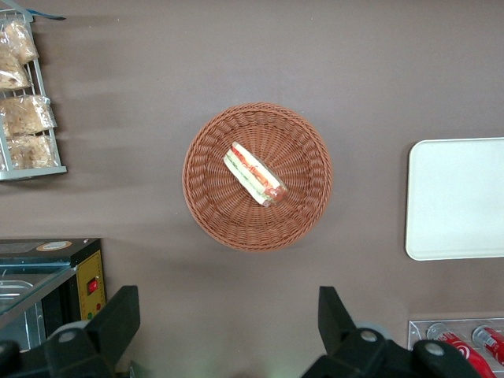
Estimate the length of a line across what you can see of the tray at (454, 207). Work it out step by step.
Real span ≈ 25.1 cm
Edges: (454, 139), (454, 257)
Apparent span = 257 - 139 = 118 px
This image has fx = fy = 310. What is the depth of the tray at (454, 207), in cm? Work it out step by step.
Distance = focal length * real span / apparent span = 310 * 25.1 / 118 = 65.9 cm
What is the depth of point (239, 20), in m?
0.578
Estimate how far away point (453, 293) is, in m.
0.672
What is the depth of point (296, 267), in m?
0.654
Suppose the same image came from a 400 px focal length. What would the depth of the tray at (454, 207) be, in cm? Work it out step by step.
Distance = focal length * real span / apparent span = 400 * 25.1 / 118 = 85.1 cm
